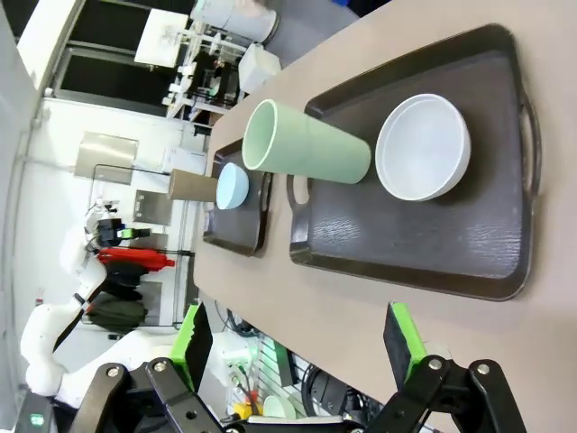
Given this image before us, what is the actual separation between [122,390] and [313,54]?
26.46 inches

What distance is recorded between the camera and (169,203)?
4.377m

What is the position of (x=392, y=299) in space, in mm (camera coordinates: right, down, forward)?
(124, 95, 390)

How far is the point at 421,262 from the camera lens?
1.166ft

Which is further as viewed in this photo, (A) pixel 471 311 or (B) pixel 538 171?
(A) pixel 471 311

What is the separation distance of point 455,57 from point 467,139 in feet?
0.442

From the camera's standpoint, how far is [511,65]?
264 millimetres

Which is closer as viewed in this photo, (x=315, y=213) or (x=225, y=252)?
(x=315, y=213)

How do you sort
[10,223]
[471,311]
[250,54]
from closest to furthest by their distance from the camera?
[471,311], [250,54], [10,223]

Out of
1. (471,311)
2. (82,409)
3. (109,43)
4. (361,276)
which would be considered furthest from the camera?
(109,43)

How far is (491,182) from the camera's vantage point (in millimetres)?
289

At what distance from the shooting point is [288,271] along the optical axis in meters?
0.599

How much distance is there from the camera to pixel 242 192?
0.751 metres

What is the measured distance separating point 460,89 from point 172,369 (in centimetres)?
38.5

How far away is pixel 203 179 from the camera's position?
86.8cm

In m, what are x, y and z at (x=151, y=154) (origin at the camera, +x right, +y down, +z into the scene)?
(-1.949, -0.938, 4.150)

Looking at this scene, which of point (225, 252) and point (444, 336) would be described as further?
point (225, 252)

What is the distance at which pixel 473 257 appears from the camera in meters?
0.299

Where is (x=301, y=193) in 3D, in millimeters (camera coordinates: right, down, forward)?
(15, -54, 593)

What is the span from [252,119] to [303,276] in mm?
281

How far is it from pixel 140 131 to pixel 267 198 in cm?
409.5

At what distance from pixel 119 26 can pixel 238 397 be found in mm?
4907

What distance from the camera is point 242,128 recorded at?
0.891 m
